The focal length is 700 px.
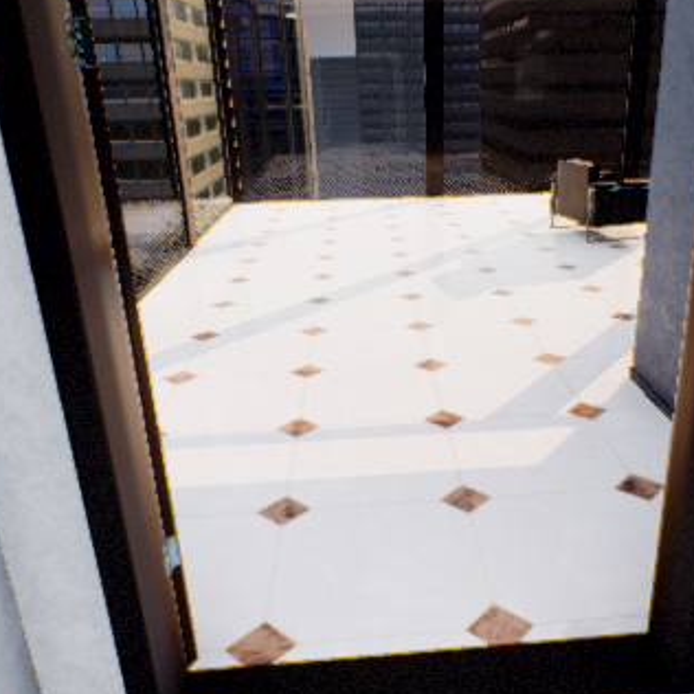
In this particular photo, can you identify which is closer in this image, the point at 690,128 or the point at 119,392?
the point at 119,392

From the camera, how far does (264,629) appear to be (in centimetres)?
229

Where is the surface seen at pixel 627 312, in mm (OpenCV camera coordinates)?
(2101, -253, 5034)

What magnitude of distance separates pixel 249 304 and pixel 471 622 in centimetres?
390

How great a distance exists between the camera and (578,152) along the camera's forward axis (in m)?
64.4

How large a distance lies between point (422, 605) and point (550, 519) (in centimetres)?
70

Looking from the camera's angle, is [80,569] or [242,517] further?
[242,517]

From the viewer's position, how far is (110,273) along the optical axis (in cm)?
170

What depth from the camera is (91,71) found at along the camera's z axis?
1609 millimetres

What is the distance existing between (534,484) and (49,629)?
192 centimetres

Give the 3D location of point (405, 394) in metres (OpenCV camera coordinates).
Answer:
(0.34, 0.27, 3.93)

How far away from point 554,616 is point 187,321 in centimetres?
382

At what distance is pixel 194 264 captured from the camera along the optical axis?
23.3 ft

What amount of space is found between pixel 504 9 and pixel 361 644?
78.6 meters

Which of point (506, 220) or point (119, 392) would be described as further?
point (506, 220)

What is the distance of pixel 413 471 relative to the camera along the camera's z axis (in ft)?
10.3

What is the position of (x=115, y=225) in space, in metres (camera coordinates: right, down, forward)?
(-0.53, -0.28, 1.72)

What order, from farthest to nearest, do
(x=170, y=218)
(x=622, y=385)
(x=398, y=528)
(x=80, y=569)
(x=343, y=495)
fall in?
(x=170, y=218) > (x=622, y=385) > (x=343, y=495) > (x=398, y=528) > (x=80, y=569)

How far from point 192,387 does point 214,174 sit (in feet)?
257

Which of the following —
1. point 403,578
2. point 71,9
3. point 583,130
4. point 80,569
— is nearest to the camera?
point 71,9

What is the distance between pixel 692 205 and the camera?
3077 millimetres

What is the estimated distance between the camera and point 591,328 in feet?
15.6

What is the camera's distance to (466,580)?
7.93ft
